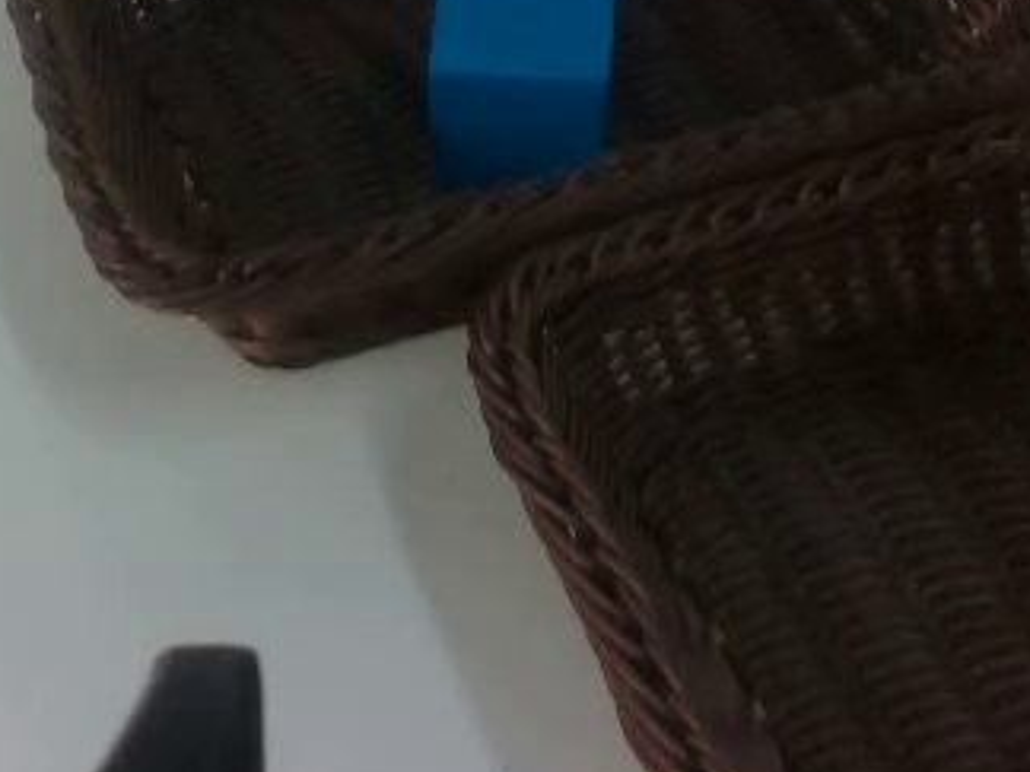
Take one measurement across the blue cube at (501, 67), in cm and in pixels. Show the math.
True size ≈ 4.9 cm
Opposite edges: (430, 64), (611, 72)
Apparent size = √((611 − 430)² + (72 − 64)²) = 181 px
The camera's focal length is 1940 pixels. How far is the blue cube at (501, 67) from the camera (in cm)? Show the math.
Distance from the camera = focal length × true size ÷ apparent size = 1940 × 4.9 ÷ 181 = 52.5 cm
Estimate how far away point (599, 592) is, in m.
0.426
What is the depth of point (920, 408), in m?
0.510
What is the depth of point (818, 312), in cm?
51.2
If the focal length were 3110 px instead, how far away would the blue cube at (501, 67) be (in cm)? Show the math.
Distance from the camera = focal length × true size ÷ apparent size = 3110 × 4.9 ÷ 181 = 84.2 cm
